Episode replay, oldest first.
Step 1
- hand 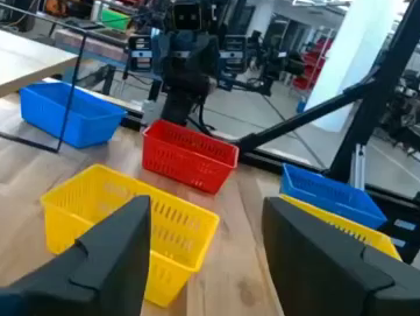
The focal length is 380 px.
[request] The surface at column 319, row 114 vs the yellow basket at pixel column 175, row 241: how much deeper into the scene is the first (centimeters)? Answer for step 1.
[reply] The gap is 35.4 cm.
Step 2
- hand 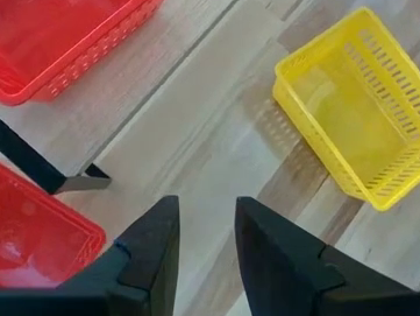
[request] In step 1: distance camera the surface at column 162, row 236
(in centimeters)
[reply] It's about 42.1 cm away.
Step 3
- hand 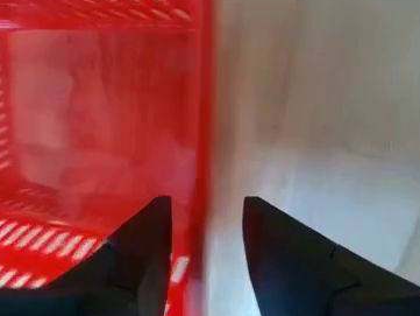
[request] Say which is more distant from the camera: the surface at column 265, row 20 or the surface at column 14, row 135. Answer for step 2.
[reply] The surface at column 265, row 20.
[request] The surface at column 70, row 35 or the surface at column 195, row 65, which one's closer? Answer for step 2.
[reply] The surface at column 70, row 35 is nearer.
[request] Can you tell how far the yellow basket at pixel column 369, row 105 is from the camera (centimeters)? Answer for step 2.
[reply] 40.3 cm.
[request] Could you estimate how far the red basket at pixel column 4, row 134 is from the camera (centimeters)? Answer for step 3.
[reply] Around 16.4 cm.
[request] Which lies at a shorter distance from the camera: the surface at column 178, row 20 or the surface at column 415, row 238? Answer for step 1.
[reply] The surface at column 178, row 20, by the look of it.
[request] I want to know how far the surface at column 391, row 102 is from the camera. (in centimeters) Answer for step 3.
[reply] It's roughly 12.7 cm from the lens.
